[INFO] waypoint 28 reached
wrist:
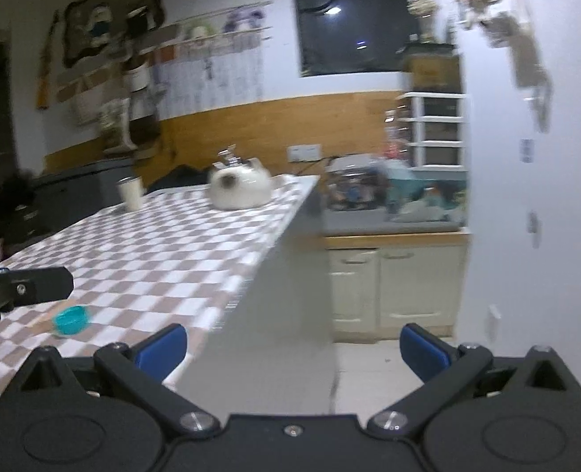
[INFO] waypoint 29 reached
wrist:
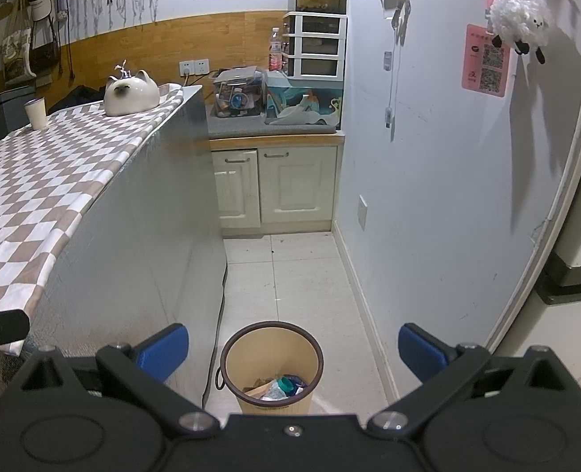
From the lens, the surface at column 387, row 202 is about 93 centimeters away.
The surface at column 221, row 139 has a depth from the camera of 131 centimeters.
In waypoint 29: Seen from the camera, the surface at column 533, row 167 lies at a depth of 35 centimeters.
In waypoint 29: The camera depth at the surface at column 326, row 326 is 115 centimeters.
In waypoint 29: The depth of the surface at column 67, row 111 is 92 centimeters.
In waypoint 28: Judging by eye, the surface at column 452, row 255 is 120 centimeters from the camera.
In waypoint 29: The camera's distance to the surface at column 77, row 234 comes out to 32 centimeters.
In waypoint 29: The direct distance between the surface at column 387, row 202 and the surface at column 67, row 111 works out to 113 centimeters.
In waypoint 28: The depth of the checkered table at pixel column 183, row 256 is 55 centimeters.
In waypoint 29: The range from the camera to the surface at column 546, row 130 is 31 centimeters.
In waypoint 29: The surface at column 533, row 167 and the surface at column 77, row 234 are 57 centimeters apart.
